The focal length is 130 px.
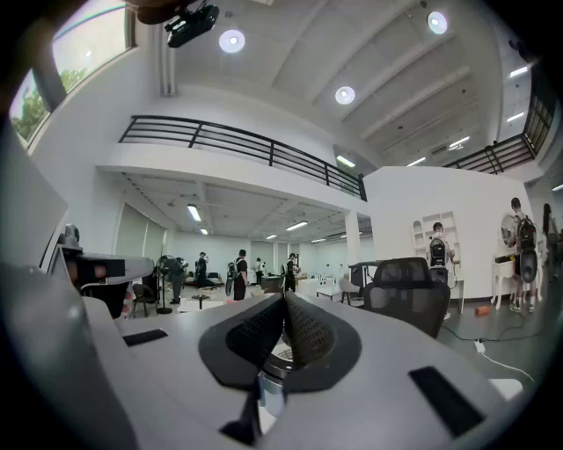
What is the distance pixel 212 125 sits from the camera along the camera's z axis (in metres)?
2.150

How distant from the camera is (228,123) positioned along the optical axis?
2.515 m

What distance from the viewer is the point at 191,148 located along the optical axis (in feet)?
5.791

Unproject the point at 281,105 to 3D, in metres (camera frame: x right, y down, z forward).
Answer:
(-0.142, -3.597, 3.152)

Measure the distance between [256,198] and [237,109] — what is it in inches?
96.67

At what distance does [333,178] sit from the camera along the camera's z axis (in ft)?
11.716

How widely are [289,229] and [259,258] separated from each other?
8.732ft

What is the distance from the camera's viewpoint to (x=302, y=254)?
24.512ft

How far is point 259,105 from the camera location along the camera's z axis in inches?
115.79

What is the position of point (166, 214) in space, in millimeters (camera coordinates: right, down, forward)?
(-4192, -452, 3762)

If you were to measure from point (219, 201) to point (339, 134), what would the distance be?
4.822 metres

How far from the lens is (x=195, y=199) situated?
2.930 m

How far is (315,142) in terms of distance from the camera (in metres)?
3.841

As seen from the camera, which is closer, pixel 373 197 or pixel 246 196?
pixel 246 196

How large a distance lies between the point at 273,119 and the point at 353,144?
11.057 feet

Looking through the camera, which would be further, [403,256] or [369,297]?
[403,256]

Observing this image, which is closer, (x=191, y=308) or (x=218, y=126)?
(x=191, y=308)
